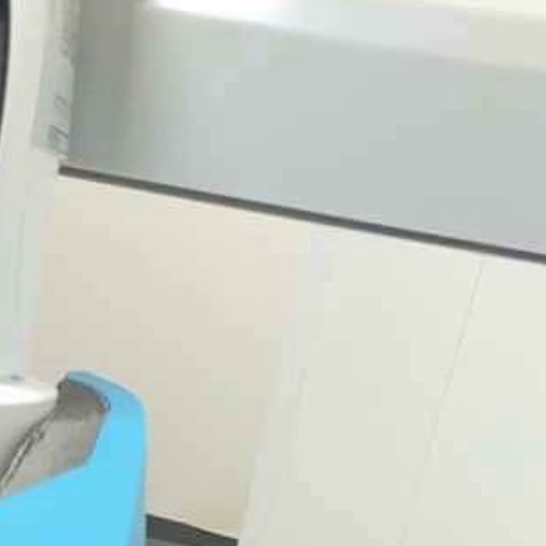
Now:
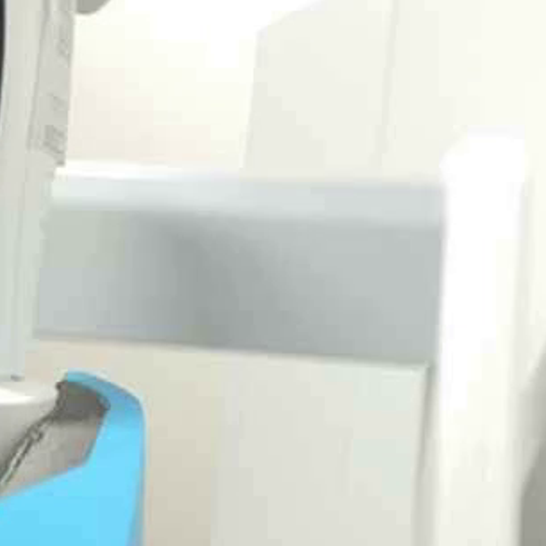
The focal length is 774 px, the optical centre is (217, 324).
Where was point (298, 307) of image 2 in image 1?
[503, 184]
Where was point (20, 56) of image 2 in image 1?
moved
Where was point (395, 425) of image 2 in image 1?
[522, 357]
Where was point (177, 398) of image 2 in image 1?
[208, 316]
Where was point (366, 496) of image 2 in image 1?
[469, 434]
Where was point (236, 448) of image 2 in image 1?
[298, 369]
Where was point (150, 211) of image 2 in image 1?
[326, 40]
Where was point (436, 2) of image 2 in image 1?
out of view
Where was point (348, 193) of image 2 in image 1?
out of view
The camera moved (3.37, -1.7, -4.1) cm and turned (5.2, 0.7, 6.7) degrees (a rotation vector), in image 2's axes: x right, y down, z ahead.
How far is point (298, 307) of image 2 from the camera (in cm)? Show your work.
In image 1: (503, 184)
Lens distortion: small
Without the rotation = (503, 184) rotated by (-5.2, -0.7, -6.7) degrees = (475, 225)
Parallax in x = 475 - 298 = 177 px
Pixels from centre = 475 - 217 = 258 px
Depth = (focal length × move right - pixels from centre × move ahead) / parallax = (774 × 3.37 - 258 × (-4.1)) / 177 = (2608.38 - (-1057.8)) / 177 = 3666.18 / 177 = 20.7 cm
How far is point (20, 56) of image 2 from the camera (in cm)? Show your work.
In image 1: it moved, so can't triangulate
Depth by eye ≈ 10.2 cm
